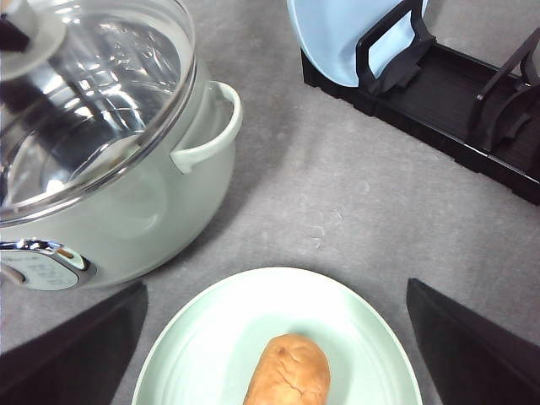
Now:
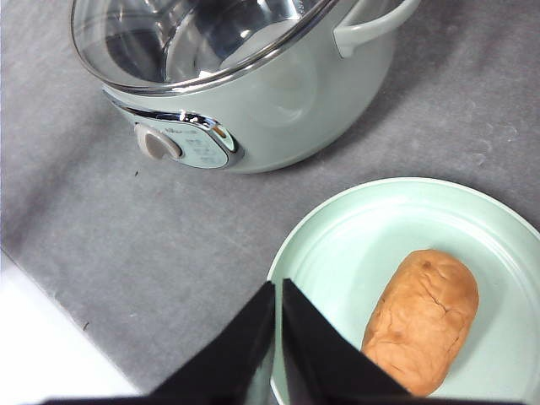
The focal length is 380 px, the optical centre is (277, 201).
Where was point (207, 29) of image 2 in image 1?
[52, 146]
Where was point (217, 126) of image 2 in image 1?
[62, 248]
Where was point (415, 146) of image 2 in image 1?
[265, 237]
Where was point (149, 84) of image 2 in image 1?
out of view
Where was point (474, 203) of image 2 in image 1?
[316, 284]
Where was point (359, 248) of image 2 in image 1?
[226, 344]
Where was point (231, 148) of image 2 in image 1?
[81, 267]
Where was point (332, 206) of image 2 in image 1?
[194, 307]
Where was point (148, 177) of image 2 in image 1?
out of view
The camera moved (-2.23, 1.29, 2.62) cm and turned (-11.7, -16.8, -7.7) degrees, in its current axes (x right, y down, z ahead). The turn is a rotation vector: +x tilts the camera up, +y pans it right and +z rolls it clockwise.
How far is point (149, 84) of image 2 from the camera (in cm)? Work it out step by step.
Same point in image 1: out of view, so can't triangulate
Depth by eye ≈ 25.9 cm
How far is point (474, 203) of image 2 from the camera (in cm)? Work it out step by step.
Same point in image 1: (316, 284)
Lens distortion: small
Without the rotation = (316, 284) rotated by (11.7, 16.8, 7.7) degrees = (426, 220)
Disparity in x = 426 - 474 = -48 px
Pixels from centre = 426 - 277 = 149 px
Depth = (focal length × move right - pixels from centre × move ahead) / disparity = (380 × (-2.23) - 149 × 2.62) / (-48) = (-847.4 - 390.38) / (-48) = -1237.78 / (-48) = 25.8 cm
